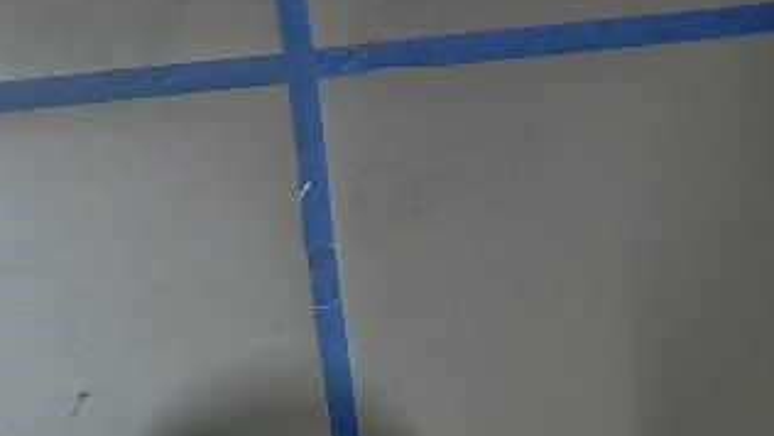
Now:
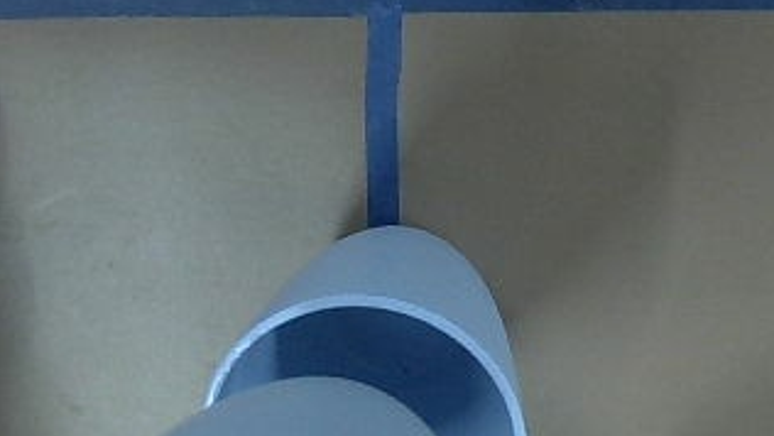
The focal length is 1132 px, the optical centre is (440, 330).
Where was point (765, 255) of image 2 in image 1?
out of view
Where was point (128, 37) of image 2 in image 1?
out of view
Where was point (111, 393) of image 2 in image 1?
out of view
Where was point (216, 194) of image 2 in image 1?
out of view
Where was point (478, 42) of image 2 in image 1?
out of view
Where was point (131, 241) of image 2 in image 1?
out of view
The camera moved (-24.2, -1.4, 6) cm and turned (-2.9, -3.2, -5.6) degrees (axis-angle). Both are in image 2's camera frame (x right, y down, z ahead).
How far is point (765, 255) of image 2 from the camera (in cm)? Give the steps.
Same point in image 1: out of view, so can't triangulate
Estimated depth ≈ 35.3 cm
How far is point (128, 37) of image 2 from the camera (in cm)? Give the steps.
Same point in image 1: out of view, so can't triangulate
Estimated depth ≈ 34.1 cm
